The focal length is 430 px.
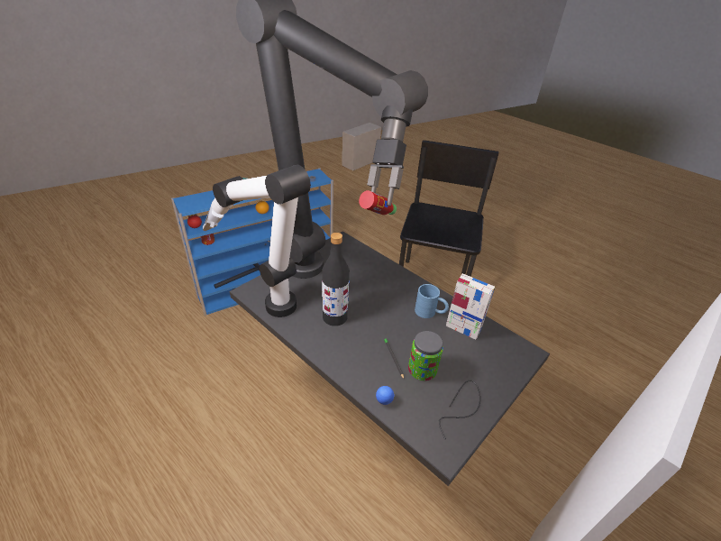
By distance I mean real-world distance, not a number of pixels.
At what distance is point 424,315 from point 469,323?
14.1 centimetres

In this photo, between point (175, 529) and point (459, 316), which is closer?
point (459, 316)

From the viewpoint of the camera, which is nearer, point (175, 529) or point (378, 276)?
point (378, 276)

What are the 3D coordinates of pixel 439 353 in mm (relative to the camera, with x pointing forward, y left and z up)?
(1087, -200, -209)

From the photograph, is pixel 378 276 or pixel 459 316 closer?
pixel 459 316

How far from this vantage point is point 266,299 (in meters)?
1.303

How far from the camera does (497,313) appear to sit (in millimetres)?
2569

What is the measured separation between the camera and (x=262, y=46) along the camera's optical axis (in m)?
1.068

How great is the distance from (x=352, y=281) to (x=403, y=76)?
65.4cm

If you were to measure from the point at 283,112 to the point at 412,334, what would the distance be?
2.377ft

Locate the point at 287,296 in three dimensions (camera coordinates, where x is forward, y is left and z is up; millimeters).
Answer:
(1287, 218, -77)

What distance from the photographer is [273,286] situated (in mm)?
1219

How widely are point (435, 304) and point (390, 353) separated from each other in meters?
0.215

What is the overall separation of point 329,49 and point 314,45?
0.038 metres

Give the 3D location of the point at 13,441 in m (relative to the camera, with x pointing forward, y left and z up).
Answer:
(1.815, 1.472, -0.724)

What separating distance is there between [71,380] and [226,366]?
0.722 meters

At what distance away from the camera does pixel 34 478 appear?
1.703 m

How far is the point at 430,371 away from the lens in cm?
111.2

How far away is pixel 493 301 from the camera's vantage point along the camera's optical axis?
8.689ft

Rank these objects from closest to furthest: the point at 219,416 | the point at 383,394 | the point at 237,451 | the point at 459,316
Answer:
the point at 383,394
the point at 459,316
the point at 237,451
the point at 219,416

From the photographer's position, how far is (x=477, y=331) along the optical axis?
1.246 m

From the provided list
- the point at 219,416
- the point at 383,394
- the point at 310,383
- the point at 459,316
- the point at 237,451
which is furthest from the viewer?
the point at 310,383

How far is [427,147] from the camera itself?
239.6cm
